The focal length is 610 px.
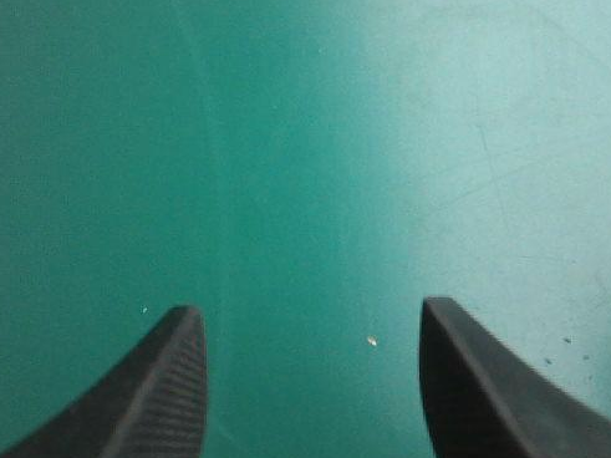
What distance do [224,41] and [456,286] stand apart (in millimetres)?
220

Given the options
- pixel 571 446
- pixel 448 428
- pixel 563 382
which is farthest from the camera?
pixel 563 382

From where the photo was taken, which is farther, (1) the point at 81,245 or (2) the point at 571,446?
(1) the point at 81,245

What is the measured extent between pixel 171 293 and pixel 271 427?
9.3 cm

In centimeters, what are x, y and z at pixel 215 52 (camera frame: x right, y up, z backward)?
(-6.0, 11.8, -40.3)

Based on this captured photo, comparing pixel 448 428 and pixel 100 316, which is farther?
pixel 100 316

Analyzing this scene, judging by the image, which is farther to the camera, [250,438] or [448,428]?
[250,438]

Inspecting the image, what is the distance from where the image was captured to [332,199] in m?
0.351

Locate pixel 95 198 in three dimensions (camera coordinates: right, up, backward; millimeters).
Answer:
(-131, 19, -384)

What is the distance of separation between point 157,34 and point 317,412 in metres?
0.271

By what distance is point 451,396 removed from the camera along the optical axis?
10.0cm

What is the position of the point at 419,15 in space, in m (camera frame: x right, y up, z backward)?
(0.072, 0.135, -0.381)

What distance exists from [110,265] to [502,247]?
222 millimetres

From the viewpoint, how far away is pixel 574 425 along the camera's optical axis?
2.98 inches

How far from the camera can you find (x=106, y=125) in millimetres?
401

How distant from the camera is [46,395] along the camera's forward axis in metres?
0.348

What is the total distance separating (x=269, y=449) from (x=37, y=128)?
0.258 m

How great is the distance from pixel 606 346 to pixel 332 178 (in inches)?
6.39

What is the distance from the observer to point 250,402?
1.062 feet

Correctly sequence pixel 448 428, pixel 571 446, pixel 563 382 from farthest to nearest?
1. pixel 563 382
2. pixel 448 428
3. pixel 571 446

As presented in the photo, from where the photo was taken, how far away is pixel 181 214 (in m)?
0.368

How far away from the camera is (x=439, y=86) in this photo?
36.2cm

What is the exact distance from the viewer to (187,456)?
10.7 cm
